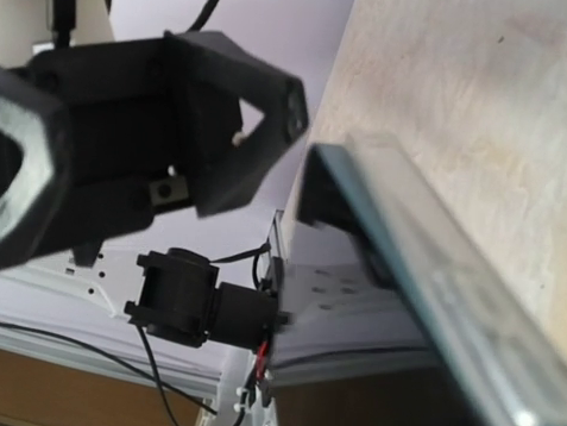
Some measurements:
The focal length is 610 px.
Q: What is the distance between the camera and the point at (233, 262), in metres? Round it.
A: About 0.85 m
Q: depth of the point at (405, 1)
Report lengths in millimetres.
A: About 475 mm
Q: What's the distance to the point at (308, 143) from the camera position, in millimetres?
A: About 739 mm
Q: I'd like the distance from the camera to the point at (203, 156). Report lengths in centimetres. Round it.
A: About 21 cm
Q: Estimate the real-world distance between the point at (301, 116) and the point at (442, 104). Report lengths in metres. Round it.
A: About 0.21 m
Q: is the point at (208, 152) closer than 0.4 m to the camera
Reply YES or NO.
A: YES
